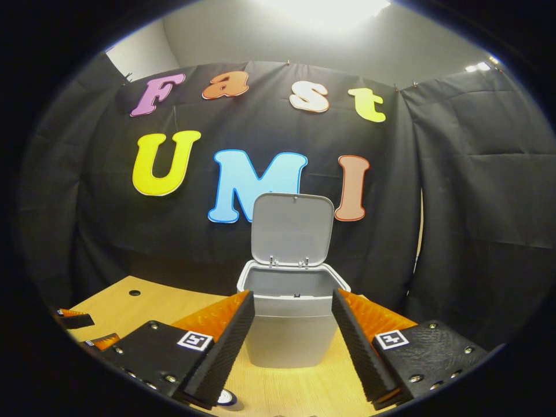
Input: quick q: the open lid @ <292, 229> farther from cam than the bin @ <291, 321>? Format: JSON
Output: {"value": true}
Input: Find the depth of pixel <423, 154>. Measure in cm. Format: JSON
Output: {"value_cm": 60.6}
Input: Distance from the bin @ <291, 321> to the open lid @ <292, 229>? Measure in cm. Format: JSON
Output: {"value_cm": 23.1}
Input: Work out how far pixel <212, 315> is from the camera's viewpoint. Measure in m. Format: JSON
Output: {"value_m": 0.097}
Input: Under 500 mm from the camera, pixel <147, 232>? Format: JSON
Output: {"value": false}
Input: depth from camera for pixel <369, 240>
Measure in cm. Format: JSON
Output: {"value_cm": 71.4}
